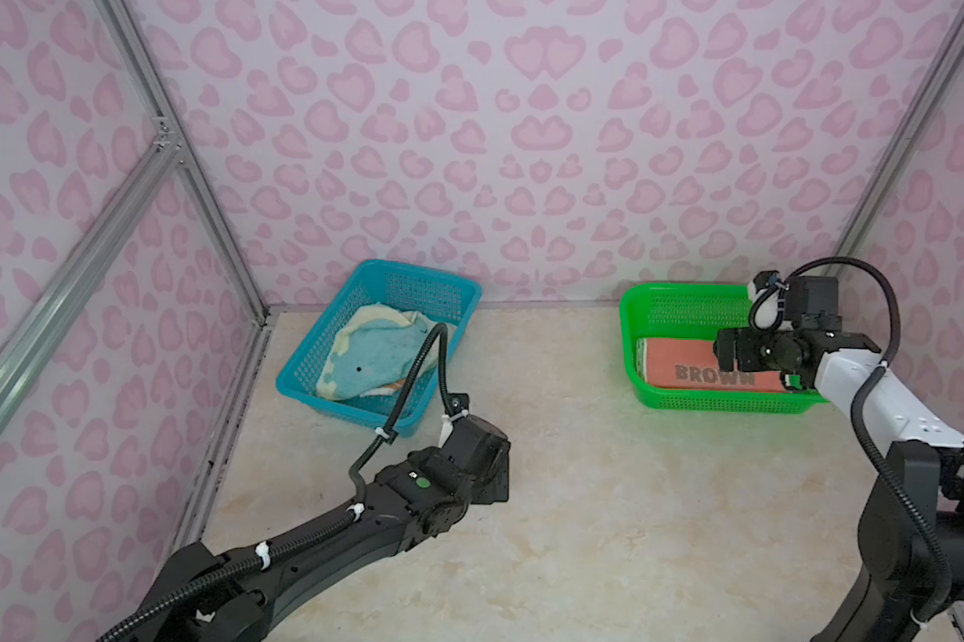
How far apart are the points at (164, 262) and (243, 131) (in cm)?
25.2
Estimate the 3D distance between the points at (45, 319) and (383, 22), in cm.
59.6
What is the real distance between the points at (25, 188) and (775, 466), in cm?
113.3
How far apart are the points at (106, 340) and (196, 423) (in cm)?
27.8
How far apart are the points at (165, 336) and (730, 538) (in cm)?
96.4
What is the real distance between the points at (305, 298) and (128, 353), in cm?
41.5
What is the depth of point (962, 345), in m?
0.889
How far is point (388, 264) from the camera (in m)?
1.181
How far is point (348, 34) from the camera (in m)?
0.864
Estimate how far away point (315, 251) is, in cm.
116.6
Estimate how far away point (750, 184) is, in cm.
105.7
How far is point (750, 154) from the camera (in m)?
1.011
